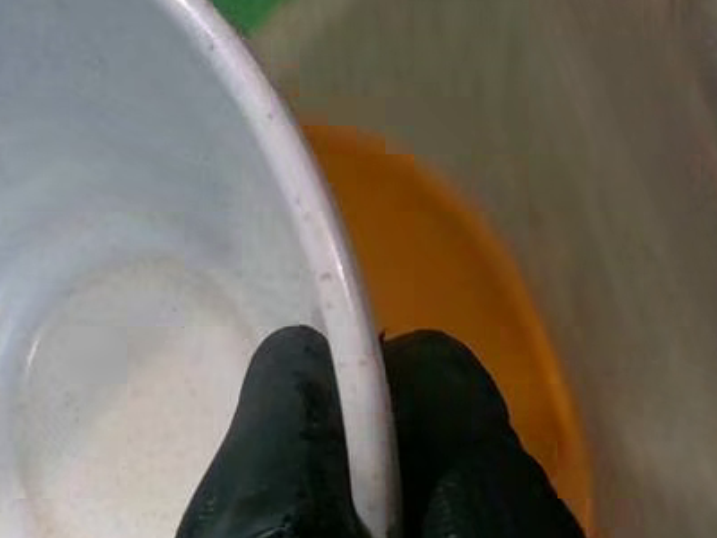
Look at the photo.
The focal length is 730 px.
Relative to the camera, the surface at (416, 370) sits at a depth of 8 centimeters.
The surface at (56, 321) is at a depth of 14 centimeters.
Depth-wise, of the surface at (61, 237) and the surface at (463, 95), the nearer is the surface at (61, 237).
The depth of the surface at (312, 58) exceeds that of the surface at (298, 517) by 24 centimeters.
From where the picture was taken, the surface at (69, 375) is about 14 centimeters away.
